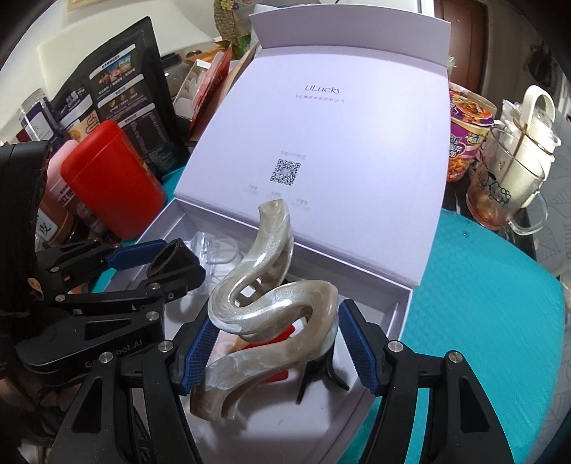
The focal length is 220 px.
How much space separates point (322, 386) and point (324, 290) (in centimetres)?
10.0

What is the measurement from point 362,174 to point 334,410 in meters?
0.171

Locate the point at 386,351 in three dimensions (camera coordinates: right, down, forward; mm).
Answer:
(40, 41, 69)

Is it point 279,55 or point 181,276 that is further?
point 279,55

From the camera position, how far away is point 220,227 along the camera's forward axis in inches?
7.46

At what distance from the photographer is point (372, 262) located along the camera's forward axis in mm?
124

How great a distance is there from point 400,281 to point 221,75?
31.8 centimetres

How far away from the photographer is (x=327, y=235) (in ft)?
0.449

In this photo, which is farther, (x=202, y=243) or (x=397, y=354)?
(x=202, y=243)

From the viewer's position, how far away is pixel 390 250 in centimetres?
12.1

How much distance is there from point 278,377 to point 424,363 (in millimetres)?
113

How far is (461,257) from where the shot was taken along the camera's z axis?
0.159 meters

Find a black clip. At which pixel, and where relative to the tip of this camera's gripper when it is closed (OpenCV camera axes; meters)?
(332,376), offset (0.035, 0.056, 0.000)

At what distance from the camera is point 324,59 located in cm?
16.2

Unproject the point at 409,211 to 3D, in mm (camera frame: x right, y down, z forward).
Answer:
(80, -20, 120)

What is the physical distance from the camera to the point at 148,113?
0.219 metres

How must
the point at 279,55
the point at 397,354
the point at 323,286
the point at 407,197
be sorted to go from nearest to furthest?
the point at 397,354, the point at 323,286, the point at 407,197, the point at 279,55

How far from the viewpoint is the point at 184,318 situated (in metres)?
0.185
